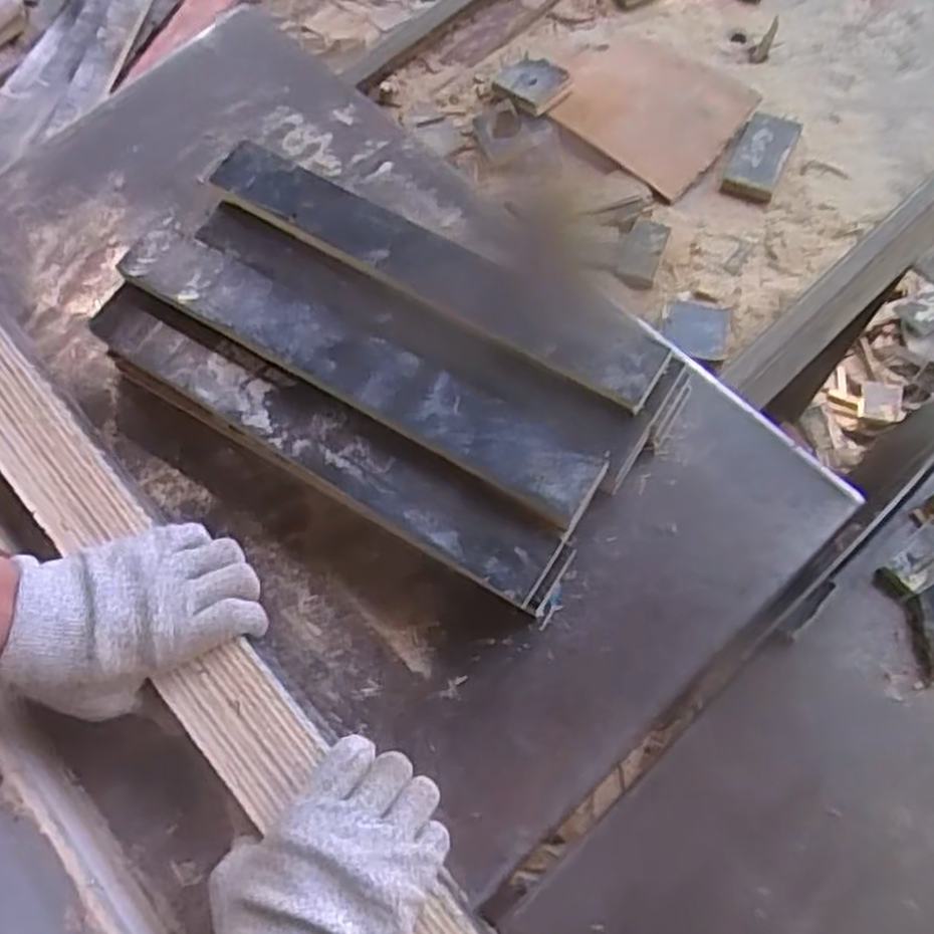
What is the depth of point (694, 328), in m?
0.654
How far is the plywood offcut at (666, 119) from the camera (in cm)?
75.8
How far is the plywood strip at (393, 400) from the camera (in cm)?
54.0
